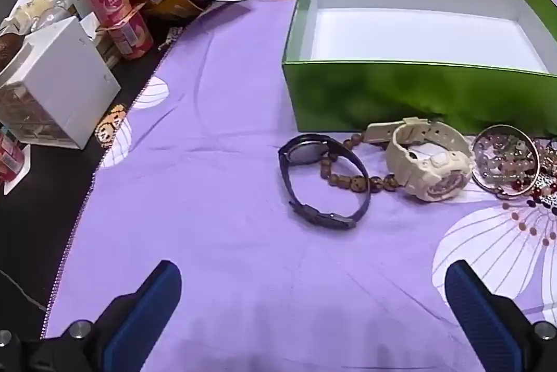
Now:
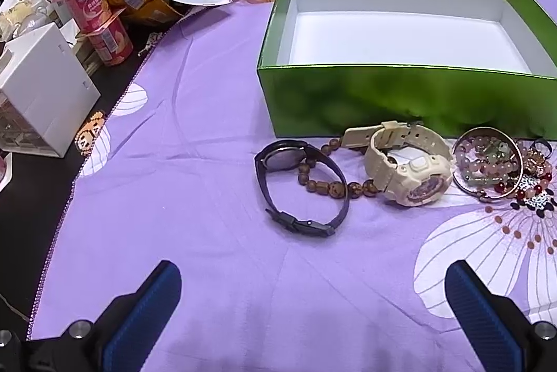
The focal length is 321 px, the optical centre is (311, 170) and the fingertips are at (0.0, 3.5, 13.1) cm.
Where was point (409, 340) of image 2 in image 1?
[426, 334]
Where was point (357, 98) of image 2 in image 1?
[378, 94]
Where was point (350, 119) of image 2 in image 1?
[370, 115]
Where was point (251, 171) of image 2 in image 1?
[274, 165]
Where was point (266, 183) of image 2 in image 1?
[289, 176]
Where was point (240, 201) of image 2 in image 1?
[263, 194]
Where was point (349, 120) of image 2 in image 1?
[369, 116]
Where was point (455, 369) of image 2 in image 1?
[469, 362]
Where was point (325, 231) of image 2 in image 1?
[347, 224]
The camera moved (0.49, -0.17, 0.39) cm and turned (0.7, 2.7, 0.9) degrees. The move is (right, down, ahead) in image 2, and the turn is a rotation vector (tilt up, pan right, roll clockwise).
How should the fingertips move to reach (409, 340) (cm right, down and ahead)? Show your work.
Match in image 1: (426, 334)
Lens distortion: too large to triangulate
Depth ~ 16.9 cm
Right of the camera ~ 6.0 cm
Down from the camera ~ 10.4 cm
Offset = (right, down, depth) - fingertips = (6.0, 10.4, 16.9) - (0.0, 3.5, 13.1) = (6.0, 6.9, 3.8) cm
Between the fingers? no
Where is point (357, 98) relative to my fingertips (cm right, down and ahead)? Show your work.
Match in image 1: (378, 94)
Lens distortion: small
Corrected for the turn = (378, 94) rotated by (-0.7, -2.7, -0.9) degrees = (361, 98)
Parallax in x = 361 - 357 = 4 px, too small to triangulate
Depth ~ 21.7 cm
Right of the camera = (x - centre x) * depth / focal length = (357 - 311) * 21.7 / 321 = 3.1 cm
Down from the camera = (y - centre y) * depth / focal length = (98 - 170) * 21.7 / 321 = -4.9 cm
Offset = (right, down, depth) - fingertips = (3.1, -4.9, 21.7) - (0.0, 3.5, 13.1) = (3.1, -8.4, 8.6) cm
Between the fingers? no
